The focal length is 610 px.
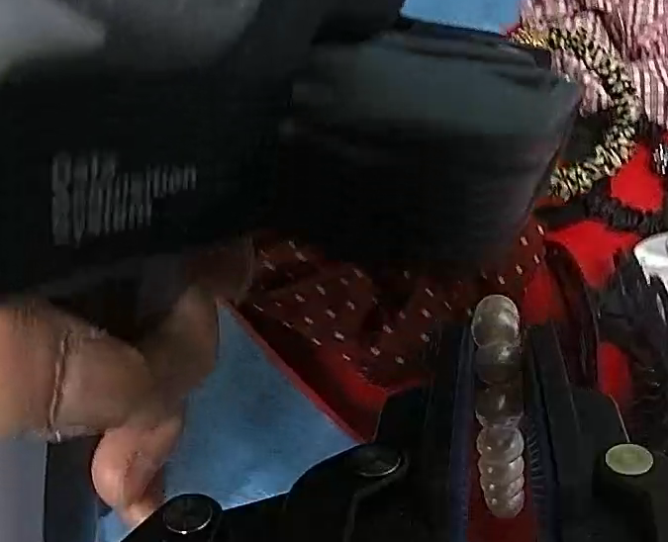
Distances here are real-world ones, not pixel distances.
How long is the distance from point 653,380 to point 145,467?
0.442ft

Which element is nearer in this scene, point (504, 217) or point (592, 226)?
point (504, 217)

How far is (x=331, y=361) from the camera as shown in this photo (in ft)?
0.693

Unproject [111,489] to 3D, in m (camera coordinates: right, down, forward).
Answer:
(-0.045, 0.042, 0.107)

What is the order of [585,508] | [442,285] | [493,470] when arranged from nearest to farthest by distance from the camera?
1. [585,508]
2. [493,470]
3. [442,285]

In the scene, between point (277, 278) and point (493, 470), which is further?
point (277, 278)

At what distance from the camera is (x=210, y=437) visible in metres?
0.220

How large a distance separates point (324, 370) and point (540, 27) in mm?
166

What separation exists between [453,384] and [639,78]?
18.4cm

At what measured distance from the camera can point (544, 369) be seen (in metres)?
0.098

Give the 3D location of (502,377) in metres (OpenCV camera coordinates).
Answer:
(0.032, 0.021, 0.113)

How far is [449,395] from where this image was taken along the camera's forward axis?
98 mm

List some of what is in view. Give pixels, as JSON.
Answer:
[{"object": "pearl bracelet", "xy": [500, 411]}]

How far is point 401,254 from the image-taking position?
0.077 metres

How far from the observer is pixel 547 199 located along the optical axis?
216 mm

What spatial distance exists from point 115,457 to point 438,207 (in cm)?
7.8

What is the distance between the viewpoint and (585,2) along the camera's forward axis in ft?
0.724

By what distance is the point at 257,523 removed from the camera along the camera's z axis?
0.075 m
